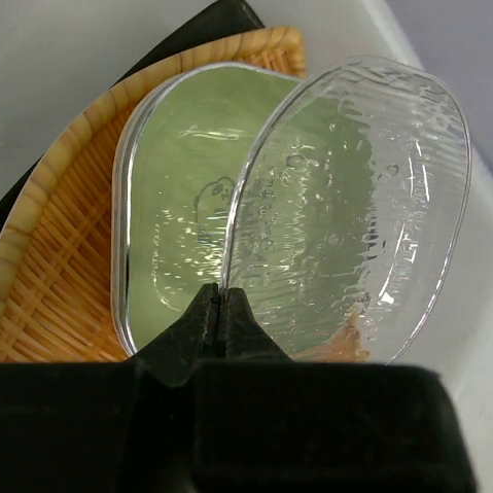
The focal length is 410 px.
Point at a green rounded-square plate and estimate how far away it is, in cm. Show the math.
Location: (176, 196)
Endpoints: (119, 336), (228, 62)
Size in the image = √((228 - 119)² + (336 - 62)²) = 295 px
Physical size ≈ 12.0 cm
Depth = focal length × physical size / size in the image = 410 × 12.0 / 295 = 16.7 cm
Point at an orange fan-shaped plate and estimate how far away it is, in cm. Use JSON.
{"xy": [41, 278], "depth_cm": 15.1}
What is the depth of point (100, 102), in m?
0.160
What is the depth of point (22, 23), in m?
0.218
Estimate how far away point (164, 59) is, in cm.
17.1
